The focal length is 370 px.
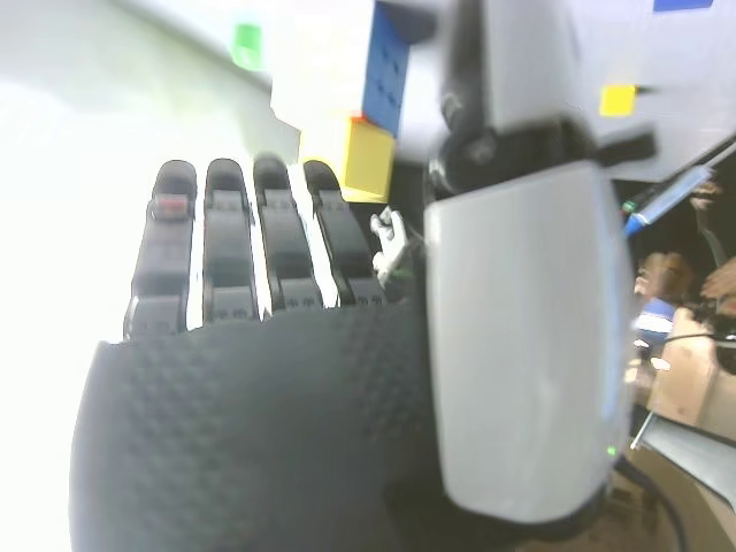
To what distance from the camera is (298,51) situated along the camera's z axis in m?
0.34

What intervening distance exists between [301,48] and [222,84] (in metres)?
0.21

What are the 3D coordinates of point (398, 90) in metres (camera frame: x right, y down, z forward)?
(0.031, -0.221, 0.387)

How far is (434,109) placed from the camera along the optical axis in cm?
58.5

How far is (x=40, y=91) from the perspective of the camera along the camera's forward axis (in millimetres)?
313

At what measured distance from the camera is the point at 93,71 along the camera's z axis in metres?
0.35

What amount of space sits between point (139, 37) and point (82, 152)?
147 millimetres

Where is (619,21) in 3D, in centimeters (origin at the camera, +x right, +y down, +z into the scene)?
(21.4, -23.7, 29.5)

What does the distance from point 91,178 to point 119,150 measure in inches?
1.75

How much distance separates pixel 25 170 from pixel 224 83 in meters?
0.28

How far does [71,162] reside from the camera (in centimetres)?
34.7

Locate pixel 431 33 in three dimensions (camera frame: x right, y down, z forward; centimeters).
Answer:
(6.3, -26.8, 36.3)

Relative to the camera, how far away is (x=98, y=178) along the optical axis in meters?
0.37

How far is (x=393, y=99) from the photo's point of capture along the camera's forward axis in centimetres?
38.2

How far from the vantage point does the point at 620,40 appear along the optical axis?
0.32 m

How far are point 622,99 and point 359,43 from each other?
0.32 metres

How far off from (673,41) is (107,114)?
1.820 ft

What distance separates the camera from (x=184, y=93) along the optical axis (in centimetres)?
44.2
